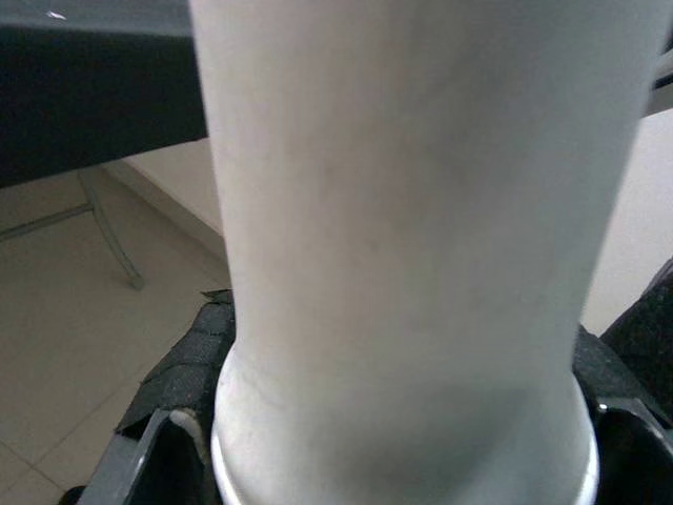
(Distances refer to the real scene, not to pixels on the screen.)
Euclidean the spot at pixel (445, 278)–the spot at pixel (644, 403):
39 millimeters.
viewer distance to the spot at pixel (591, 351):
70 millimeters.
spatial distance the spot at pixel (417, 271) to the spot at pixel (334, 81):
23 millimeters.
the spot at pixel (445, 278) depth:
50 millimeters.
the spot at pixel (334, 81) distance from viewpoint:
41 millimeters.
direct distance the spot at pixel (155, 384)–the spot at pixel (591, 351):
71 millimeters.
